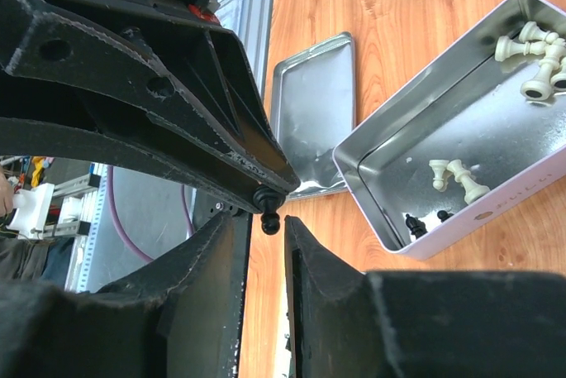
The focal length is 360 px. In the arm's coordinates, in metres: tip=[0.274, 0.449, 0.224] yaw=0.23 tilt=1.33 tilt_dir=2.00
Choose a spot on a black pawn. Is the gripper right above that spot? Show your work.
Black pawn: at (417, 227)
Where the gripper would land: (269, 224)
Error right in the image ≈ 0.005 m
Error up in the image ≈ 0.035 m
Image right, in the arm's axes = (cos(yaw), sin(yaw)) = (cos(0.23), sin(0.23)) = (0.974, 0.228)
Image up, in the arm's axes = (-sin(yaw), cos(yaw)) = (-0.228, 0.974)
Move = error right · image right + error up · image up = 0.005 · (0.974, 0.228) + 0.035 · (-0.228, 0.974) = (-0.003, 0.035) m
Target = tip + move = (0.274, 0.449) + (-0.003, 0.035) = (0.271, 0.484) m
Length of the move = √((-0.003)² + 0.035²) = 0.035 m
Lined up (within 0.02 m)? 0.035 ≥ 0.02, so no
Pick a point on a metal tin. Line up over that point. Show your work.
Metal tin: at (312, 108)
Where the gripper would land: (269, 224)
Error right in the image ≈ -0.098 m, after correcting for the viewing angle (in raw pixels, the point is right of the landing spot)
Error up in the image ≈ 0.199 m
Image right, in the arm's axes = (cos(yaw), sin(yaw)) = (cos(0.23), sin(0.23)) = (0.974, 0.228)
Image up, in the arm's axes = (-sin(yaw), cos(yaw)) = (-0.228, 0.974)
Move = error right · image right + error up · image up = -0.098 · (0.974, 0.228) + 0.199 · (-0.228, 0.974) = (-0.141, 0.171) m
Target = tip + move = (0.274, 0.449) + (-0.141, 0.171) = (0.133, 0.620) m
Length of the move = √((-0.141)² + 0.171²) = 0.222 m
Lined up before moving (within 0.02 m)? 0.222 ≥ 0.02, so no
